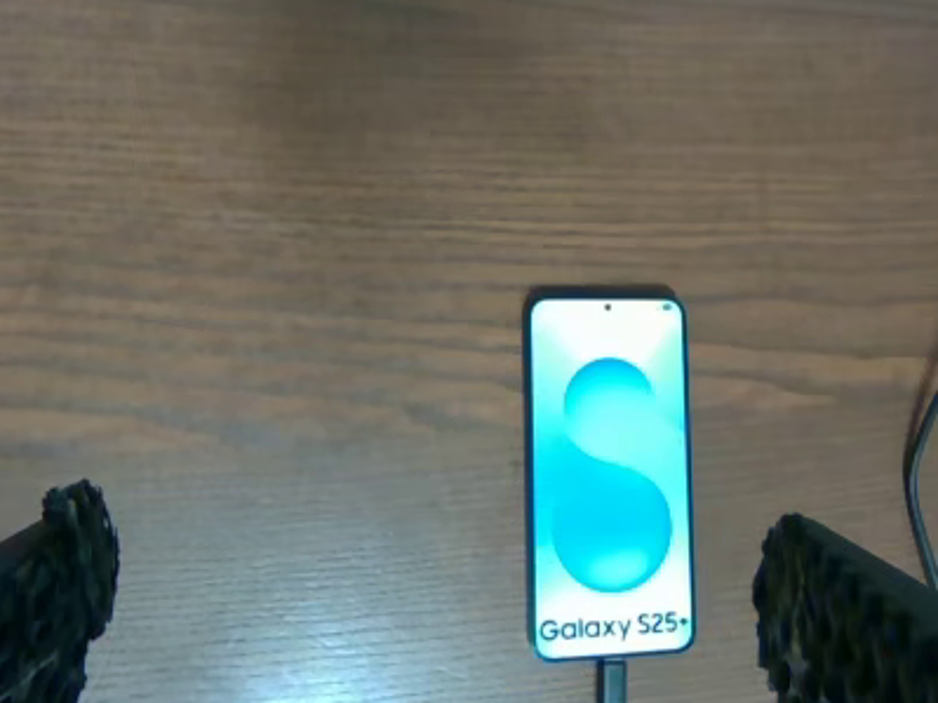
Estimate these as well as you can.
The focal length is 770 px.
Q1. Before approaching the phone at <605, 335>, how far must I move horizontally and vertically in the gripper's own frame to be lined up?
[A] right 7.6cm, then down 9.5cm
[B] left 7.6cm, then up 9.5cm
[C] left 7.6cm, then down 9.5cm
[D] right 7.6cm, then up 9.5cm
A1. A

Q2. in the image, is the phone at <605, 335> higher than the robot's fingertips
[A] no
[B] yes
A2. B

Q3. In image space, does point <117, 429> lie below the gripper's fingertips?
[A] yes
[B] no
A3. B

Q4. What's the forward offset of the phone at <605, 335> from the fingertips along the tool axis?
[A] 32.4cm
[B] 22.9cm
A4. B

